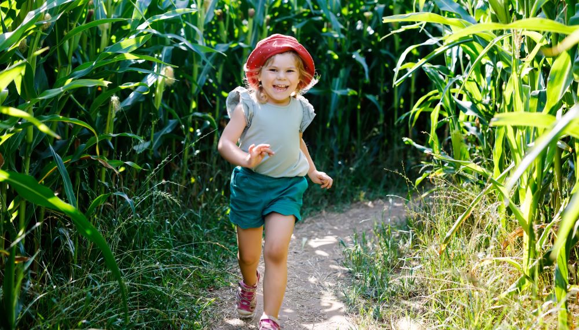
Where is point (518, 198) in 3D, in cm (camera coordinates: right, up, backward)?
(98, -14, -242)

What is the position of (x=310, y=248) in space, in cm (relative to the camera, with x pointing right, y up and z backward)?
(14, -53, -364)

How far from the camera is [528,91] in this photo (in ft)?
7.20

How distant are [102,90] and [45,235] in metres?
0.96

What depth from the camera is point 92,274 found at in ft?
6.97

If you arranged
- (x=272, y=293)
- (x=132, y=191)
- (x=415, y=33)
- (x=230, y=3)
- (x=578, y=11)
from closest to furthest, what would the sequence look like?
(x=578, y=11)
(x=272, y=293)
(x=132, y=191)
(x=230, y=3)
(x=415, y=33)

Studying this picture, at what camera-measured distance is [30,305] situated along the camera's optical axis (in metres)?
1.77

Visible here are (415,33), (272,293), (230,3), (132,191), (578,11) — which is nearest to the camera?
(578,11)

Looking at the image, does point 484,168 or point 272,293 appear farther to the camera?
point 484,168

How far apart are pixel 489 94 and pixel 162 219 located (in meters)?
1.96

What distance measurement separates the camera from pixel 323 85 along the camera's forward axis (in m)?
4.47

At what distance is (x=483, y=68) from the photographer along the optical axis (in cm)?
307

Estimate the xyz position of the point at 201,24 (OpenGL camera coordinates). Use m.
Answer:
(-0.55, 0.88, -3.53)

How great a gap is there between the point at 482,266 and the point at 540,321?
1.86 ft

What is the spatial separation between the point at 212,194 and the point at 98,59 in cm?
169

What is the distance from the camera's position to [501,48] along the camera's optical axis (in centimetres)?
220

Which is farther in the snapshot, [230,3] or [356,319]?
[230,3]

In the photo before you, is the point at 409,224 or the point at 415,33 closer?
the point at 409,224

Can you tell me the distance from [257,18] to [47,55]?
2045mm

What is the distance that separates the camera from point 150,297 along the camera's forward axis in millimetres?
2309

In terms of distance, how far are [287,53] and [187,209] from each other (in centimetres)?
140

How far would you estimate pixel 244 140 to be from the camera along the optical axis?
2.51 metres

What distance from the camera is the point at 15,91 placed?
2.29 m
